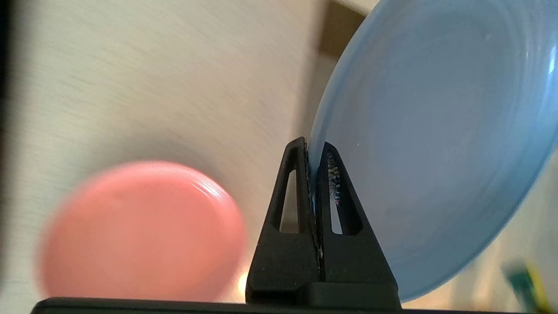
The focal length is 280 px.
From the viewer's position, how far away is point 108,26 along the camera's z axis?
277 mm

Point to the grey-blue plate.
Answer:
(436, 144)

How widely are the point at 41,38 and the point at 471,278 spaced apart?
816 mm

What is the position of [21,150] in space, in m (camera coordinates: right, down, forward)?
(-0.242, -0.009, 0.262)

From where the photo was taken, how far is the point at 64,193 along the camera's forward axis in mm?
281

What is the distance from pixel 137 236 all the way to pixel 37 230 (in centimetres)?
9.1

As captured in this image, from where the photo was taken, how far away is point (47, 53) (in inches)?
10.31

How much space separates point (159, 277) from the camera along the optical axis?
324 millimetres

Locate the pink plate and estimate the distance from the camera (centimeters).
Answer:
(140, 231), 31.5 centimeters

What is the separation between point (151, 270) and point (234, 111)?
0.679ft

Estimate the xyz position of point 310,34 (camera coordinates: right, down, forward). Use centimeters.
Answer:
(4.0, -16.7, 37.4)

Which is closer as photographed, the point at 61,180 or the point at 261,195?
the point at 61,180

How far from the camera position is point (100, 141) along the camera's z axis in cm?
28.7

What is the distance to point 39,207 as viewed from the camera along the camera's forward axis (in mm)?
274

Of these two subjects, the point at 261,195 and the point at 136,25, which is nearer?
the point at 136,25

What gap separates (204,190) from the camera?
0.340 metres

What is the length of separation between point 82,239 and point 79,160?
0.259 feet

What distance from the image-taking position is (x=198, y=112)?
324 mm
